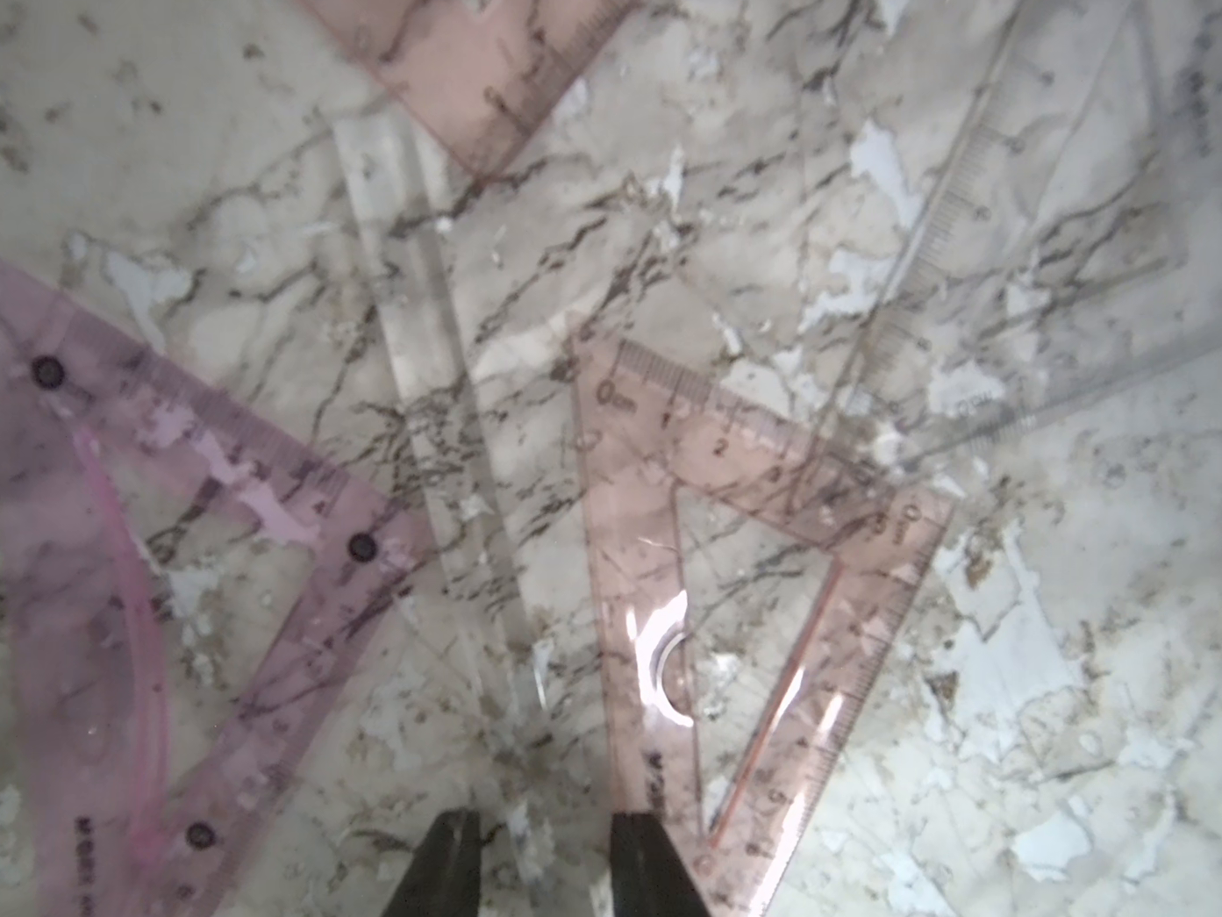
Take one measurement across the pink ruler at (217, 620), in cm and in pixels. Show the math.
Physical size ≈ 5.6 cm
Edges: (12, 643), (391, 601)
Apparent size = sqrt((391 - 12)^2 + (643 - 601)^2) = 381 px
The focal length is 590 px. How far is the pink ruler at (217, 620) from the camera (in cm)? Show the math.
Distance = focal length * physical size / apparent size = 590 * 5.6 / 381 = 8.7 cm
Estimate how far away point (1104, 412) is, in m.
0.101
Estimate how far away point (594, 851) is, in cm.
10.3
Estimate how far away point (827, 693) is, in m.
0.104
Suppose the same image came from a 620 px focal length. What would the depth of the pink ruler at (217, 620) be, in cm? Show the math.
Distance = focal length * physical size / apparent size = 620 * 5.6 / 381 = 9.1 cm
